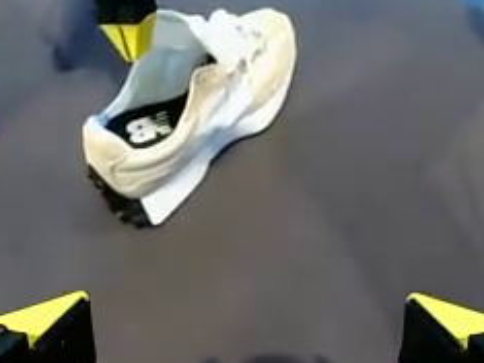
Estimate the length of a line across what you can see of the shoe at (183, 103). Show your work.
Actual size ≈ 12.7 cm
Edges: (132, 68), (236, 139)
Size in the image = √((236 − 132)² + (139 − 68)²) = 126 px
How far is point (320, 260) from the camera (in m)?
0.39
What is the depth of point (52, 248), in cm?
41.9
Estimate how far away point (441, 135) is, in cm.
45.2
